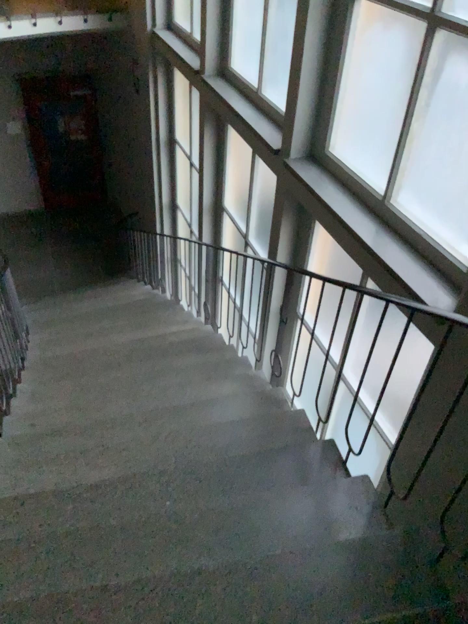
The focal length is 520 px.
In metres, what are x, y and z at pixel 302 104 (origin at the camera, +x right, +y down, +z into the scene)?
(0.40, -1.17, 3.04)

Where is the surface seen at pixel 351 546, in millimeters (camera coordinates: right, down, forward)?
(390, 796, 1725)

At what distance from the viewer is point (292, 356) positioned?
9.97ft

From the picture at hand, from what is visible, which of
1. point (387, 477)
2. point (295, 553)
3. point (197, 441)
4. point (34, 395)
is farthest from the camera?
point (34, 395)

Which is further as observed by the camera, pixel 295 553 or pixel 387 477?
pixel 387 477

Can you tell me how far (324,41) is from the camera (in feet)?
9.14

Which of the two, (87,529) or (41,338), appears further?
(41,338)

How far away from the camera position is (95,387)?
347 cm

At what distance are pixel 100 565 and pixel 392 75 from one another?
2.30 metres

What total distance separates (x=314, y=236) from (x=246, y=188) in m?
0.91

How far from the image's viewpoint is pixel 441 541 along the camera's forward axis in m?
2.00

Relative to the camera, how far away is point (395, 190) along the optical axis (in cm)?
250

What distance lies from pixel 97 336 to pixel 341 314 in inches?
98.7

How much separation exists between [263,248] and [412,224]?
1.39 meters

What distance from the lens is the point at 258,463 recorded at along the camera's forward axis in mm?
2334

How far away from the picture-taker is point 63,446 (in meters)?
2.64

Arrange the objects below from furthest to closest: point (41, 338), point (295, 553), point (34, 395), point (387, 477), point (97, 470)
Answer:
point (41, 338)
point (34, 395)
point (97, 470)
point (387, 477)
point (295, 553)

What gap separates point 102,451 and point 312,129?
212 cm

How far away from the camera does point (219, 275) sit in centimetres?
472

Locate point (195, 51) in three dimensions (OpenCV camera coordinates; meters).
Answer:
(-0.33, -2.19, 4.49)

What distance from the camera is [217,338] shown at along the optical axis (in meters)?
4.46

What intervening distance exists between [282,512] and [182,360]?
2.03m

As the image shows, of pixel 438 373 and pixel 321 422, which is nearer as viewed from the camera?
pixel 438 373
